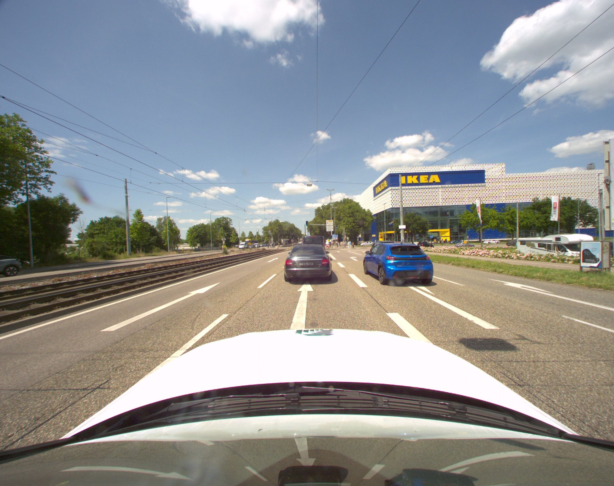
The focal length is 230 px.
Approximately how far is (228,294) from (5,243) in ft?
90.7

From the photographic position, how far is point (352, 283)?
8189 millimetres

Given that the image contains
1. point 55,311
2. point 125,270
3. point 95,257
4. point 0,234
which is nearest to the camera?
point 55,311

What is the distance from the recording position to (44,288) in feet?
32.2

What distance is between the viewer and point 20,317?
540 centimetres

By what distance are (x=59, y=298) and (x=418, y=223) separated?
8503 centimetres

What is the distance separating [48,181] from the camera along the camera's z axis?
70.9ft

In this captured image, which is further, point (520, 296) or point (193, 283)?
point (193, 283)

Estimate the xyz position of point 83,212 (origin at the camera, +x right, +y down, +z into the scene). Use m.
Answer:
(-26.35, -3.27, 26.57)

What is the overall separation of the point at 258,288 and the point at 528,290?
27.0ft

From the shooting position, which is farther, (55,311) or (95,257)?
(95,257)

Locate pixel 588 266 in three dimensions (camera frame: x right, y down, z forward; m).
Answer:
(9.55, 0.86, 7.92)

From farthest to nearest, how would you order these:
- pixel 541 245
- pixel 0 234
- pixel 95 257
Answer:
pixel 95 257 > pixel 541 245 > pixel 0 234

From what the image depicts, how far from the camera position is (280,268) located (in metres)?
13.2

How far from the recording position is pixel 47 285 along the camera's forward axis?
414 inches

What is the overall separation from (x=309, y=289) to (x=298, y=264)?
3.55 feet

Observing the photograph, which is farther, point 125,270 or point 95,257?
point 95,257

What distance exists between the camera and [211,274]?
11330 millimetres

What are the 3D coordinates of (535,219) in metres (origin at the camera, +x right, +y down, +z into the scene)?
(75.24, -7.19, 76.96)

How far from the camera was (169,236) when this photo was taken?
52057 millimetres

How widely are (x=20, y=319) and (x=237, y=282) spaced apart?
535 cm

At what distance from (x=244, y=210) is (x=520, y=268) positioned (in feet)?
109

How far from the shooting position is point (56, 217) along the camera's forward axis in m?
24.3
